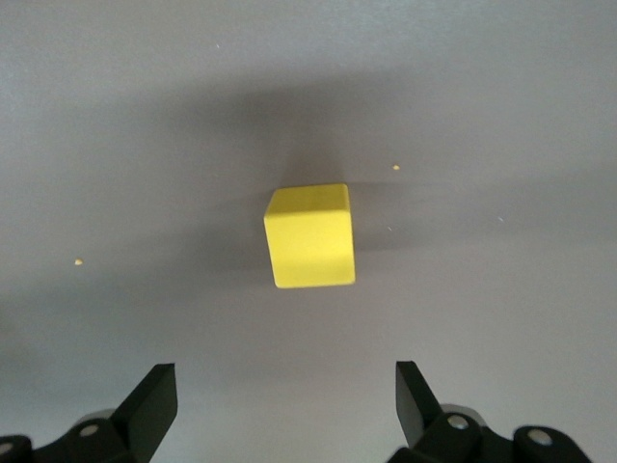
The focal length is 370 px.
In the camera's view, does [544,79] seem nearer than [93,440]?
No

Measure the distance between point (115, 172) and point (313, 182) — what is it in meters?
0.138

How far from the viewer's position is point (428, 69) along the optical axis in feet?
0.718

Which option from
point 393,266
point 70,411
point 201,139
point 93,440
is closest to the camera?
point 93,440

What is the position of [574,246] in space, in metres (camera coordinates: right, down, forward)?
(0.187, 0.010, 0.263)

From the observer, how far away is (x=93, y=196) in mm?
265

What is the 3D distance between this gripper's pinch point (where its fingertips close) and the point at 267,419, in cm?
22.9

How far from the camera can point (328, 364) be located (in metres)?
0.322

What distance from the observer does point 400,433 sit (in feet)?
1.167

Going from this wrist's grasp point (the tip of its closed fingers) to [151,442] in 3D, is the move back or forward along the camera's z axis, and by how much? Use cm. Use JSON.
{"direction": "back", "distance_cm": 3.8}

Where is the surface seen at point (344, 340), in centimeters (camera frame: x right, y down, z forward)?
(2.8, 8.9, 31.0)

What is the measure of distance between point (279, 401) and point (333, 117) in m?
0.259

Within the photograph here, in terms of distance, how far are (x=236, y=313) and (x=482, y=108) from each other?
23.1 centimetres

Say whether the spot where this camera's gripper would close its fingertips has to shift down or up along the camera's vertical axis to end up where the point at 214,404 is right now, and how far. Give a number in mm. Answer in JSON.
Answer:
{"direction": "down", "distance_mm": 103}

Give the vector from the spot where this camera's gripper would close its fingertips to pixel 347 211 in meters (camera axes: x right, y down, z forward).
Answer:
(0.032, -0.072, 0.047)

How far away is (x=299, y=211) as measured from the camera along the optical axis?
21.6 cm

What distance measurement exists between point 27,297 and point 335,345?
261mm

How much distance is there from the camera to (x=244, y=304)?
300mm

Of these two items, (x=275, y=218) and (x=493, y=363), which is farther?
(x=493, y=363)

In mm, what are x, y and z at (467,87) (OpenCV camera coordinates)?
(94, -87, 222)

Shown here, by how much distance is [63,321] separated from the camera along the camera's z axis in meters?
0.317

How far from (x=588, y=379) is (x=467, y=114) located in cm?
25.7

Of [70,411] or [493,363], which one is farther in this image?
[70,411]

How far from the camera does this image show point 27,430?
15.08 inches

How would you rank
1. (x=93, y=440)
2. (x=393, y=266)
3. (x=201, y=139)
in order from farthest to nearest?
(x=393, y=266), (x=201, y=139), (x=93, y=440)

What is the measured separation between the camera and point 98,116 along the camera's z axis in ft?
0.789

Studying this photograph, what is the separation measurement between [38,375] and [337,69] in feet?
1.244
